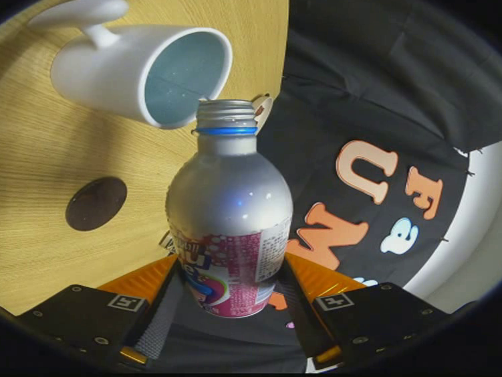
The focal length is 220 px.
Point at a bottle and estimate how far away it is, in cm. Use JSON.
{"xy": [230, 206], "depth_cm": 8.8}
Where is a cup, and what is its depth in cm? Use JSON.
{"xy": [135, 70], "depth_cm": 6.9}
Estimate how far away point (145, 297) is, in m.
0.08
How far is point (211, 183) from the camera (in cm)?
9.1
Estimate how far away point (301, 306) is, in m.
0.08
